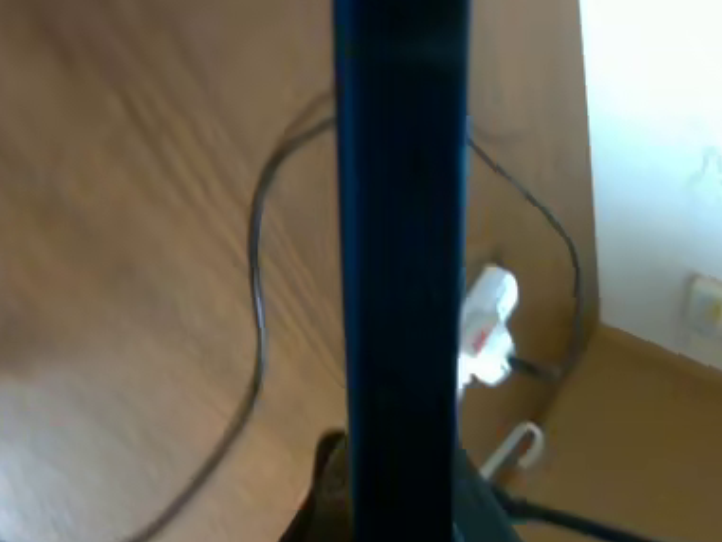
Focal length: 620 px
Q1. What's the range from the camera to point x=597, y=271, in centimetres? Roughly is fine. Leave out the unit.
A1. 90

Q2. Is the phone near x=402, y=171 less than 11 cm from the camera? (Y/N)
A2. Y.

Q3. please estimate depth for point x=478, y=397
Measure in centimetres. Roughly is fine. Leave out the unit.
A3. 72

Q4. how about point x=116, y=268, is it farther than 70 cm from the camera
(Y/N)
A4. N.

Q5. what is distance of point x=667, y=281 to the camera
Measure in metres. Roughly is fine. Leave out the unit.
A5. 0.82

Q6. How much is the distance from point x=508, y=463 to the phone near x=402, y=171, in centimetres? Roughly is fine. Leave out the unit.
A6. 92

